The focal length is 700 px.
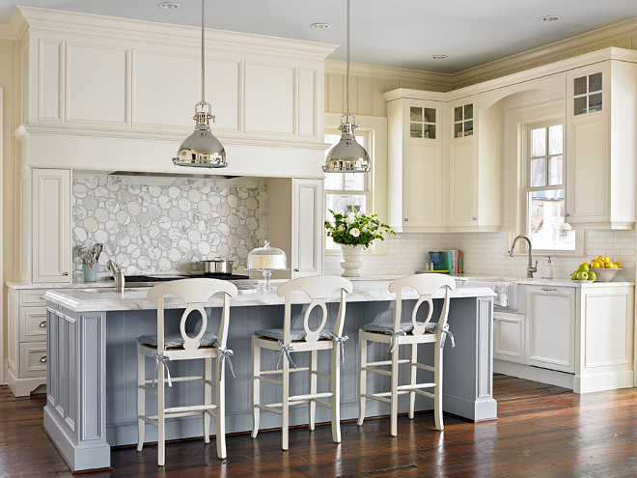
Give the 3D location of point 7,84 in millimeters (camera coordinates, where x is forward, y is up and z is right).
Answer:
(6059, 1337, -2695)

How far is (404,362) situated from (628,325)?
2.41 meters

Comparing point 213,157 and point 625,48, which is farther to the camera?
point 625,48

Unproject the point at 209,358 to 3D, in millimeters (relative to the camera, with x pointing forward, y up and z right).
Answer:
(4035, -690, -626)

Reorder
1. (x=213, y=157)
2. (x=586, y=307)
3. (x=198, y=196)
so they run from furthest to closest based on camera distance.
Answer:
1. (x=198, y=196)
2. (x=586, y=307)
3. (x=213, y=157)

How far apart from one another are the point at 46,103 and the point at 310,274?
107 inches

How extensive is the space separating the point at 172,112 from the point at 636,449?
14.3ft

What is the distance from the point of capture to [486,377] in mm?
4797

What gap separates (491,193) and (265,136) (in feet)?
8.17

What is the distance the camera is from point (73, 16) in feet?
18.6

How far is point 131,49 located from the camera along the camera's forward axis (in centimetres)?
593

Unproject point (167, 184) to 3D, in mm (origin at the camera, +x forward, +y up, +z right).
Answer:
(6664, 515, -1438)

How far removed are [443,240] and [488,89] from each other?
1.85 metres

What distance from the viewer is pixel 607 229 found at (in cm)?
591

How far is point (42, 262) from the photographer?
5629 millimetres

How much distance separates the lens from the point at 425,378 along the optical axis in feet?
16.6

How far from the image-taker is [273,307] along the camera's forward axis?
4508 millimetres

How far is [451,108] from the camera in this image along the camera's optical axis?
7574 millimetres

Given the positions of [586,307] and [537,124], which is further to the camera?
[537,124]

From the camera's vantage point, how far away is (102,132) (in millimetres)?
5781

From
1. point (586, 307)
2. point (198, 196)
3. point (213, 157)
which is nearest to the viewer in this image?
point (213, 157)

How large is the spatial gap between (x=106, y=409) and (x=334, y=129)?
4.16m

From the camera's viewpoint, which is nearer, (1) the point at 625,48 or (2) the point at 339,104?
(1) the point at 625,48
